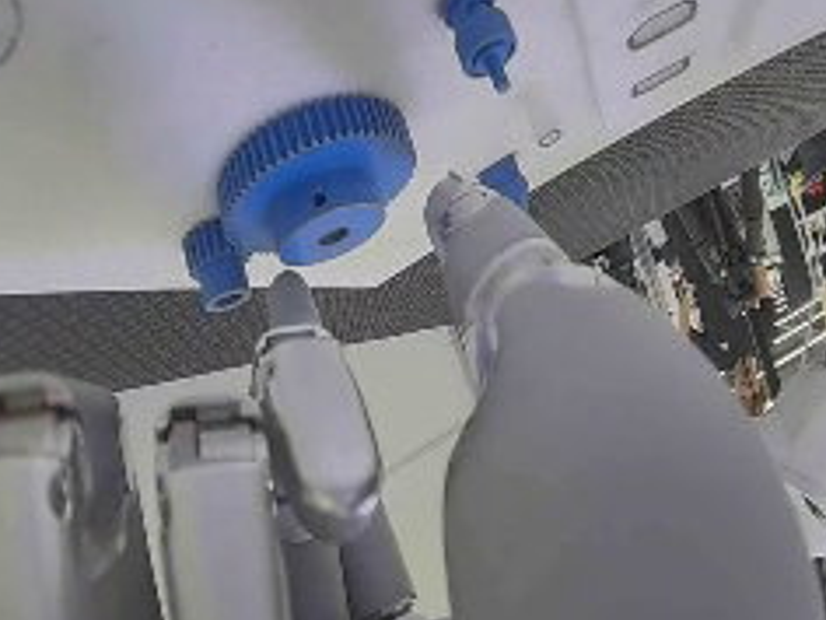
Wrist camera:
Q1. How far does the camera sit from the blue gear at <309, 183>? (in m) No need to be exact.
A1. around 0.12m

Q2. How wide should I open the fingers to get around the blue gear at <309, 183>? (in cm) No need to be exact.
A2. around 6cm

